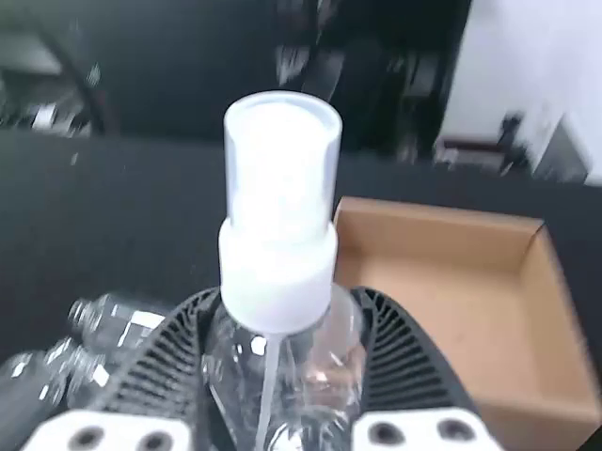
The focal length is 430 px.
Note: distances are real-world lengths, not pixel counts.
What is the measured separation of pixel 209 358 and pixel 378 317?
4.4cm

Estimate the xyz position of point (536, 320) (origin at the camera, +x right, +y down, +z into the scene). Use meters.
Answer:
(0.155, 0.065, 0.277)

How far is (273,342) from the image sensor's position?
0.341 feet

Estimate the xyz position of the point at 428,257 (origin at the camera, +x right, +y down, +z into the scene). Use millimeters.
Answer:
(107, 30, 345)

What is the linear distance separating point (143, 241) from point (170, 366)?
0.976ft

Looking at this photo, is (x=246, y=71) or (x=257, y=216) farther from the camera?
(x=246, y=71)

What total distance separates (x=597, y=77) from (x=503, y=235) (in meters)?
0.908

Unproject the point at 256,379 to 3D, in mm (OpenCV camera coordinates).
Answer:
(-10, 41, 109)

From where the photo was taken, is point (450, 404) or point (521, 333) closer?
point (450, 404)

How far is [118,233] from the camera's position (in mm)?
379

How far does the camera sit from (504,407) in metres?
0.212

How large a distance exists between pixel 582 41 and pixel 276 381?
49.71 inches

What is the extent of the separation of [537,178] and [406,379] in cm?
40.4

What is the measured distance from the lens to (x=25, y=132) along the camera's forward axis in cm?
51.8

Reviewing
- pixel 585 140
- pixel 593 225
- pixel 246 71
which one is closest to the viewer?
pixel 593 225

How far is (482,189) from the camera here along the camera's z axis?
0.416 meters

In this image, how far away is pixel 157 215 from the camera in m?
0.396

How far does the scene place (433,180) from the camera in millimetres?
428

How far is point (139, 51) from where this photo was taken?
733 millimetres

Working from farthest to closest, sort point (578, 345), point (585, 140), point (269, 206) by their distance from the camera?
point (585, 140) > point (578, 345) > point (269, 206)

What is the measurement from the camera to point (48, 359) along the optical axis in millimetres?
295

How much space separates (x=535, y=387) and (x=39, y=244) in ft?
1.292

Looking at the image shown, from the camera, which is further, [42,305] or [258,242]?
[42,305]
